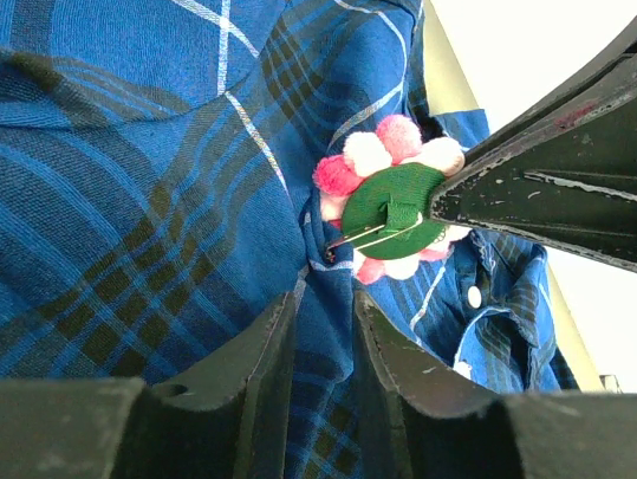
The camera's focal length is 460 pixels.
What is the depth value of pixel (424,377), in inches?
3.1 in.
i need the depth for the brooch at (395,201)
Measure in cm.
16.4 cm.
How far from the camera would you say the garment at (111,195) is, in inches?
3.4 in.
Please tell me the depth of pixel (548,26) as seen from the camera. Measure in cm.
39.6 cm.
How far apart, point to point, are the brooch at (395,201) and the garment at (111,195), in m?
0.102 m.
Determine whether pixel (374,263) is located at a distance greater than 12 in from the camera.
No.
